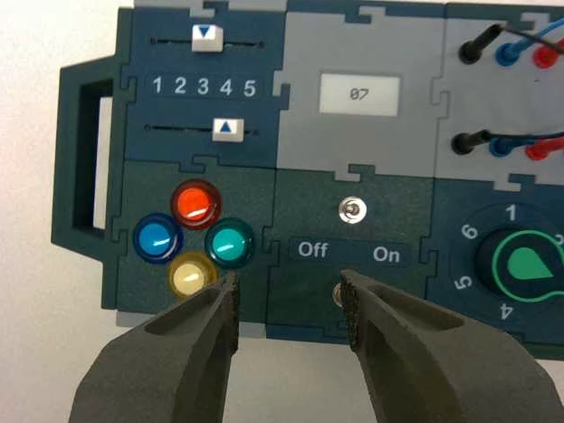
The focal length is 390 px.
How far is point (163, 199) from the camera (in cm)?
24.8
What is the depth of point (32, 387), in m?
0.356
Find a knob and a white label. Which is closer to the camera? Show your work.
Knob: pixel (526, 271), depth ≈ 21.5 cm
White label: pixel (352, 94), depth ≈ 23.7 cm
Comparison: 21.5 < 23.7
Closer to the camera: knob
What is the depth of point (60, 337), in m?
0.352
